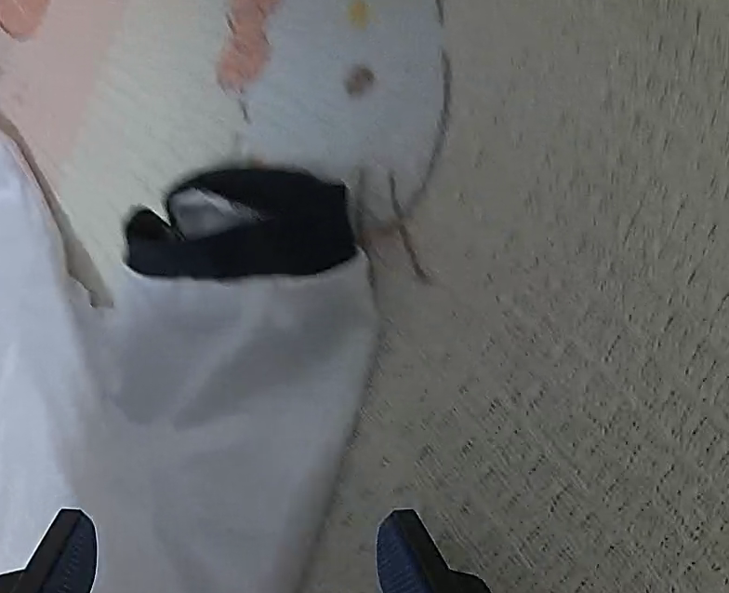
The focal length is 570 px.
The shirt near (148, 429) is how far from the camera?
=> 8.1in.
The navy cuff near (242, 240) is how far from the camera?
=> 6.5in.
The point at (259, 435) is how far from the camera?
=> 6.7in.
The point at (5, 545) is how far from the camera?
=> 11.6in.
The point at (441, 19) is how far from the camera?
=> 5.7in.
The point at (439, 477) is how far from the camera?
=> 5.2in.
